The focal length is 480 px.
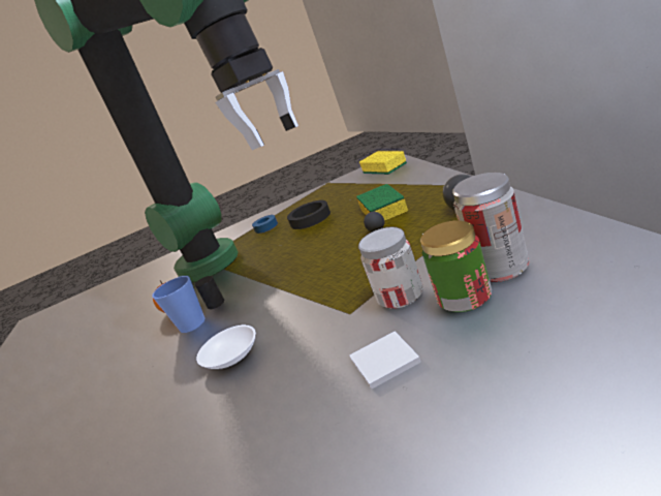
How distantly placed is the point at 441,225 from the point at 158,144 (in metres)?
0.597

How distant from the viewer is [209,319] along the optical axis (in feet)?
2.796

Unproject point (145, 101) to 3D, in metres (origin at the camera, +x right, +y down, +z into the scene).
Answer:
(-0.349, -0.275, 0.912)

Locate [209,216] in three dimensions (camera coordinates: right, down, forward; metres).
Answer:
(-0.257, -0.067, 1.026)

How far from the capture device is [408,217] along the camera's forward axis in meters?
0.937

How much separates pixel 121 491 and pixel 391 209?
64.5 cm

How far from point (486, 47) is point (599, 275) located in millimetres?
767

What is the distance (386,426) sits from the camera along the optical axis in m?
0.494

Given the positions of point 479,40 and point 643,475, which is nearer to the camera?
point 643,475

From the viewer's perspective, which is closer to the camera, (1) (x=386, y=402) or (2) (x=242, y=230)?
(1) (x=386, y=402)

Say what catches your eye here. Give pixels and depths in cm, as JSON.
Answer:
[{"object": "jar", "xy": [494, 222], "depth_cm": 60.2}, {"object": "sponge", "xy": [382, 202], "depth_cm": 96.2}]

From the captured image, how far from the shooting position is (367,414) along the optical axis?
517 millimetres

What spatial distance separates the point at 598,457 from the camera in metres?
0.387

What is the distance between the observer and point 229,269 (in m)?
1.030

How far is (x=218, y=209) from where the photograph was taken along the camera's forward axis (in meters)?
1.040

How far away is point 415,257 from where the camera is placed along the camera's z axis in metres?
0.785

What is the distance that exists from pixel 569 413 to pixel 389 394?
179 mm
